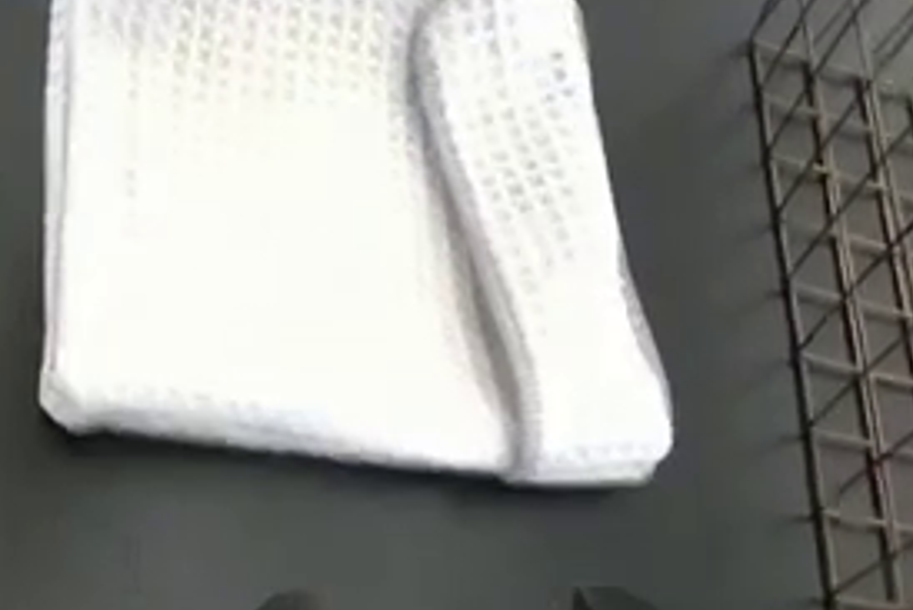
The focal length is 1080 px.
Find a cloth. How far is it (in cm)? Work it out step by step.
Location: (338, 275)
Opposite edges: (47, 143), (610, 208)
Apparent span = √((610 − 47)² + (208 − 143)²) = 567 px
Physical span ≈ 16.7 cm
Distance from the camera = focal length × physical span ÷ apparent span = 1080 × 16.7 ÷ 567 = 31.8 cm
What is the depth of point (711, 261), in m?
0.378
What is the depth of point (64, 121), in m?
0.298
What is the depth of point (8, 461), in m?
0.273
